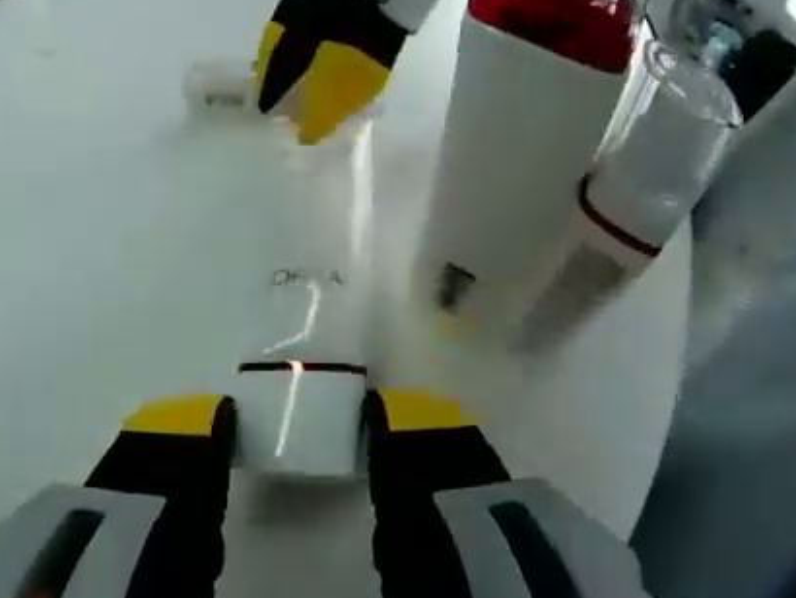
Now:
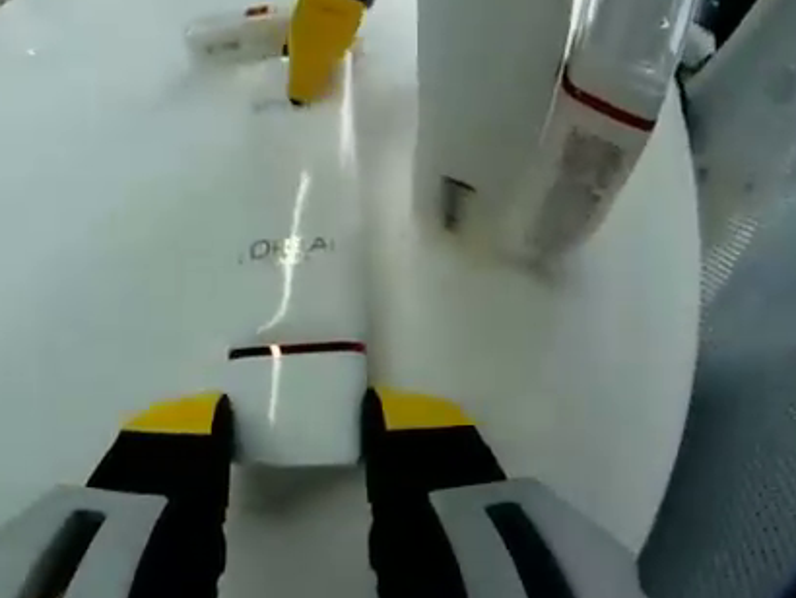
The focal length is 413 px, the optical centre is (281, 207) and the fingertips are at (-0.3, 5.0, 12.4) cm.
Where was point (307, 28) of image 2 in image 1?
[327, 85]
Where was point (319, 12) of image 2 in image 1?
[342, 71]
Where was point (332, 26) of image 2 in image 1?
[353, 87]
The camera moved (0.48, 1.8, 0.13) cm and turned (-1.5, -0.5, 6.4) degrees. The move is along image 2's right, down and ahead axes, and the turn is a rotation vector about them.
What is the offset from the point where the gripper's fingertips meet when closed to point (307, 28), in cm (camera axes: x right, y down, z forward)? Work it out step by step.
Same point in image 1: (327, 85)
Lens distortion: too large to triangulate
Estimated depth ≈ 15.6 cm
Right of the camera ≈ 1.1 cm
Down from the camera ≈ -7.3 cm
Offset = (right, down, depth) − fingertips = (1.1, -7.3, 15.6) − (-0.3, 5.0, 12.4) = (1.4, -12.3, 3.2) cm
Would closing now pinch that exact spot? no
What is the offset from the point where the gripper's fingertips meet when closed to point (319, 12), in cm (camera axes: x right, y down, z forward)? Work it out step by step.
Same point in image 1: (342, 71)
Lens distortion: too large to triangulate
Estimated depth ≈ 15.3 cm
Right of the camera ≈ 1.5 cm
Down from the camera ≈ -7.8 cm
Offset = (right, down, depth) − fingertips = (1.5, -7.8, 15.3) − (-0.3, 5.0, 12.4) = (1.8, -12.8, 2.9) cm
Would closing now pinch that exact spot? no
